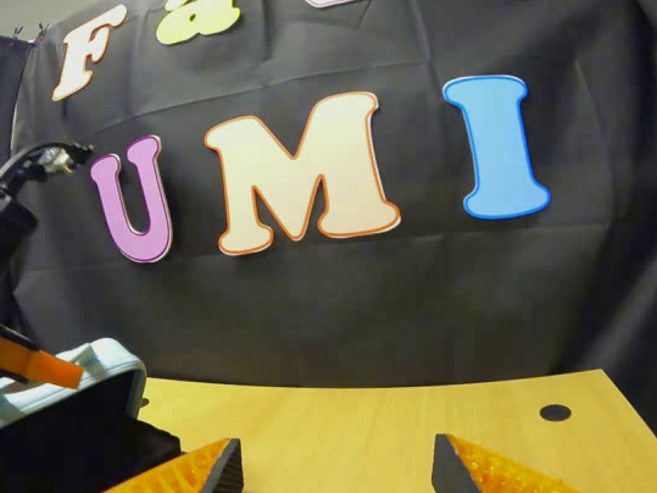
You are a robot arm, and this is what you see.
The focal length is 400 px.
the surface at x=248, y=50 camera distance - 0.761 m.
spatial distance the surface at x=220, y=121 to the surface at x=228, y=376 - 0.651 m.
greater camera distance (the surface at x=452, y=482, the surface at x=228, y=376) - The surface at x=228, y=376.
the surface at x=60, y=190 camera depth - 0.906 m.
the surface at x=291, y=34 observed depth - 0.739 m.
